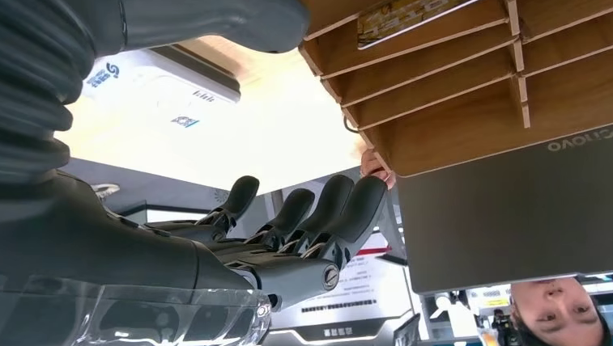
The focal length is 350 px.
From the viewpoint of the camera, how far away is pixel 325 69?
208 millimetres

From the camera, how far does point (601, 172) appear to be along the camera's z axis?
302 mm

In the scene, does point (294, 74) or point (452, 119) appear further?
point (294, 74)

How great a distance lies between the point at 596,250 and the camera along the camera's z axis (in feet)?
0.91

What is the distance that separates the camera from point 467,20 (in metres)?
0.18

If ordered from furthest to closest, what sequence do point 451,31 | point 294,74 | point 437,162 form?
point 294,74
point 437,162
point 451,31

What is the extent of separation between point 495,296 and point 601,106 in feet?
6.70

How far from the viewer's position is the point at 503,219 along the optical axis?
1.034 ft

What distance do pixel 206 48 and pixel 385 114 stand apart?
178 millimetres

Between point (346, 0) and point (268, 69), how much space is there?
192 millimetres

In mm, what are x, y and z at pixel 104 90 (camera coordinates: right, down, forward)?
(-170, -70, 292)

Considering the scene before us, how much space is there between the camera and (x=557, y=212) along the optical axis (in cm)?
30.0

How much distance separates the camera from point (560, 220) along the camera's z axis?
0.30 meters

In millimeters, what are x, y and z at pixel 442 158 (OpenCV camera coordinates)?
(102, -11, 260)

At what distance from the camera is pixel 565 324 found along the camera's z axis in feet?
2.38

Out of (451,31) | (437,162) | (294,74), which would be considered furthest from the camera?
(294,74)

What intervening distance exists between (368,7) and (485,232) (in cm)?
23.8

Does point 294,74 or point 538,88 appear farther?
point 294,74

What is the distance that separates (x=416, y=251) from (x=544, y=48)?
20.5 cm

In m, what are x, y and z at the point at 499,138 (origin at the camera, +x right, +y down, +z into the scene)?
(0.136, -0.024, 0.244)

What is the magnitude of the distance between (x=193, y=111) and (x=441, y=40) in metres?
0.25

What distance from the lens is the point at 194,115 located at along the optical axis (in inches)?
14.03
